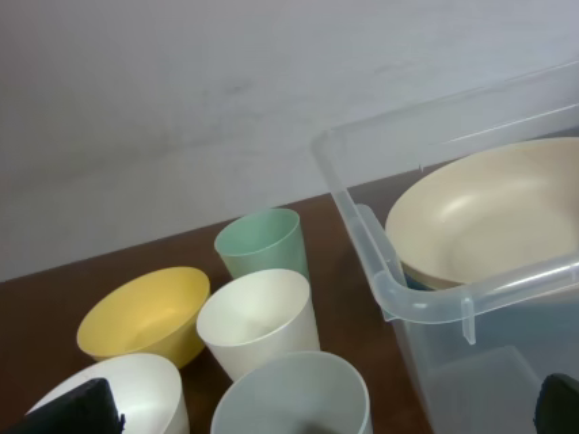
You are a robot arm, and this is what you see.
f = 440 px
Which side of the image would the white bowl at x=143, y=375 move toward on its way to the mint cup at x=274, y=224, the left or the right? Format: JSON Answer: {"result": "right"}
Is the yellow bowl at x=138, y=320 horizontally offset to the right of the gripper? Format: JSON Answer: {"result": false}
To land on the mint cup, should the yellow bowl at x=138, y=320 move up or down on screen? Format: JSON Answer: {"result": "up"}
Which way, up or down in the image, would the white bowl at x=143, y=375 have to slide to end up at the mint cup? Format: JSON Answer: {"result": "up"}
